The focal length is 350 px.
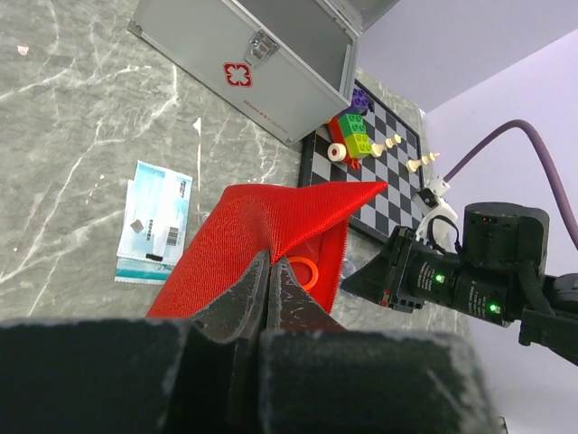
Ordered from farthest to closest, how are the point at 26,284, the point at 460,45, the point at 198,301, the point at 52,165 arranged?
the point at 460,45 → the point at 52,165 → the point at 26,284 → the point at 198,301

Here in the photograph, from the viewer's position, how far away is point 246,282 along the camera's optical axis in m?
0.108

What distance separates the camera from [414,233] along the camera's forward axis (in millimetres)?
411

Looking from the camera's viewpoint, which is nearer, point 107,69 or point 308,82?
point 107,69

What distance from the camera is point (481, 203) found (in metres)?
0.349

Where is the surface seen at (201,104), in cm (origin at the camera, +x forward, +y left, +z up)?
(44.0, 10.7, 14.3)

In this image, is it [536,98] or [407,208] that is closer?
[407,208]

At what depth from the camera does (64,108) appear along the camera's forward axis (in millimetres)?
331

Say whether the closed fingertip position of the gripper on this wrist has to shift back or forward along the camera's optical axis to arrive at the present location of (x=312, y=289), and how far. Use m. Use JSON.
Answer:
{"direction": "forward", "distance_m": 0.070}

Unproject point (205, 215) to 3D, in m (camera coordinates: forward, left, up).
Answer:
(0.394, 0.092, 0.004)

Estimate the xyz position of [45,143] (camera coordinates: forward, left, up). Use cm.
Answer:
(31.2, 21.6, 6.8)

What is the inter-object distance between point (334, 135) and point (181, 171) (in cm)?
25.6

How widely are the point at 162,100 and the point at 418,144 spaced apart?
567 mm

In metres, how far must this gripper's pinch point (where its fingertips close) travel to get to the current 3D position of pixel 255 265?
0.024

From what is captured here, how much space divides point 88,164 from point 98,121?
0.049 meters

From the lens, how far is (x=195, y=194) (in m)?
0.395

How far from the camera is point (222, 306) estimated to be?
0.090 meters

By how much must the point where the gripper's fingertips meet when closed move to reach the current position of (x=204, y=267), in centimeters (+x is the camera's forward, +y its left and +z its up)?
(3.4, 3.7, -0.7)

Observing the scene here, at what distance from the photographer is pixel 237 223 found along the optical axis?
19.0cm

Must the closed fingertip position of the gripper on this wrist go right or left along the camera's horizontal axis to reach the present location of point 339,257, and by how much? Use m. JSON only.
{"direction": "right", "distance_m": 0.038}

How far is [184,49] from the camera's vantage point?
0.412m

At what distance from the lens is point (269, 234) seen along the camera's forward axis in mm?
154

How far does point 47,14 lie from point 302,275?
0.367 metres

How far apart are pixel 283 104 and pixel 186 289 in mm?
333

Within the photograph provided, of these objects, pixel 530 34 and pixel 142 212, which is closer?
pixel 142 212

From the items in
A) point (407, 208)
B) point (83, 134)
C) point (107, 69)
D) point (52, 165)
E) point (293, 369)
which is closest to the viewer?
point (293, 369)

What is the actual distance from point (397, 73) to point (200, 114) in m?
0.530
